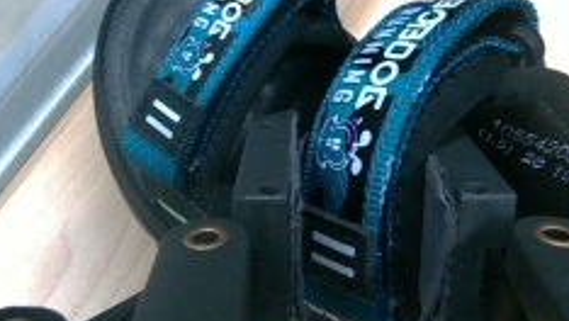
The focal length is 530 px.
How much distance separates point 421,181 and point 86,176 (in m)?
0.173

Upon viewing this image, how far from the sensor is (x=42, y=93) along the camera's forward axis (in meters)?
0.241

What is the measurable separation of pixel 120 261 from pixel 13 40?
114 mm

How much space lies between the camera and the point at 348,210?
0.330ft

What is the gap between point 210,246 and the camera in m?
0.076

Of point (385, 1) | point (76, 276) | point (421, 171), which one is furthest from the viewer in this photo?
point (385, 1)

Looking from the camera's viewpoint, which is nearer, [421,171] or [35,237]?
[421,171]

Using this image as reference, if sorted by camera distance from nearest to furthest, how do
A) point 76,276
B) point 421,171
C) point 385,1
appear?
1. point 421,171
2. point 76,276
3. point 385,1

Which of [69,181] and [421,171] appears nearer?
[421,171]

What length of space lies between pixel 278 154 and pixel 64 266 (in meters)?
0.160

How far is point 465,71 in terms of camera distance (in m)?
0.110

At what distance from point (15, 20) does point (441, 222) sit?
0.232 meters

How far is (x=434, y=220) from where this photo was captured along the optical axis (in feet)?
0.303

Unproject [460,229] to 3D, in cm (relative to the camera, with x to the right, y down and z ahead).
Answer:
(2.9, 1.1, 8.4)

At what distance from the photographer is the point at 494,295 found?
8.1 centimetres

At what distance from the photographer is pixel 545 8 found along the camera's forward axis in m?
0.237

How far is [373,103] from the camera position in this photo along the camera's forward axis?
0.102m

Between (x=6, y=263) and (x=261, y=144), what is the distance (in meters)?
0.171

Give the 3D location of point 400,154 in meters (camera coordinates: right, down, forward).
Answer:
(0.022, -0.001, 0.097)

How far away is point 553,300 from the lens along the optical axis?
0.205 ft

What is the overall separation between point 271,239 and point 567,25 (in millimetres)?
213

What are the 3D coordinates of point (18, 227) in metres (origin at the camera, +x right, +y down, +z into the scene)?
(-0.112, 0.028, 0.229)

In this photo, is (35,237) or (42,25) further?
(42,25)
